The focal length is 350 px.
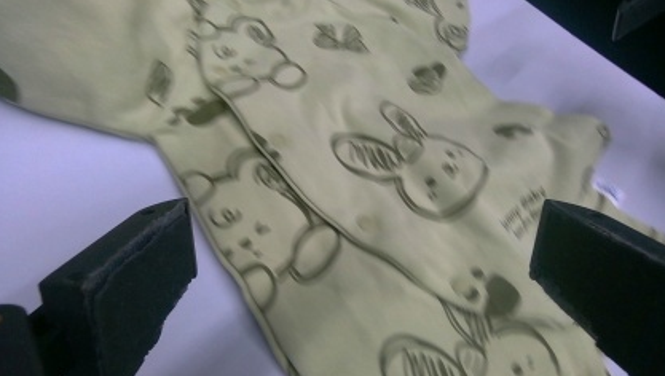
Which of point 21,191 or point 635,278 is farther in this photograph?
point 21,191

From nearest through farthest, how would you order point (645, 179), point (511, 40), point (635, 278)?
point (635, 278), point (645, 179), point (511, 40)

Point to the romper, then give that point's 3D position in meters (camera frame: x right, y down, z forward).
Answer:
[369, 195], at (0.020, 0.004, 0.187)

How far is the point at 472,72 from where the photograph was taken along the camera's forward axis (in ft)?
1.015

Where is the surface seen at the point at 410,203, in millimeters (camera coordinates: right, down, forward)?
(43, 8, 191)

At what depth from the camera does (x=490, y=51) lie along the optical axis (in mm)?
339

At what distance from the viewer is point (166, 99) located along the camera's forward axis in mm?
179

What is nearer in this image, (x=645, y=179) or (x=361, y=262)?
(x=361, y=262)

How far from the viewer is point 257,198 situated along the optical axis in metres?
0.169

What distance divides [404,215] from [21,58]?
0.187m

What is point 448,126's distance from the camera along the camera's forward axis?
0.805ft

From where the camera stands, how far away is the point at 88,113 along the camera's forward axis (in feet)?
0.524

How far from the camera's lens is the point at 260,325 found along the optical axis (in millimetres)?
141

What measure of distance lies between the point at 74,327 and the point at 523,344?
0.192m

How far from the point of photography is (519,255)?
0.190 metres

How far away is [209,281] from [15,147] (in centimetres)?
10.4

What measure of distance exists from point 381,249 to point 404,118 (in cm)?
10.3

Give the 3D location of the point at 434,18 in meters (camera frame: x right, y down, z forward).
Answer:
(0.090, -0.150, 0.305)
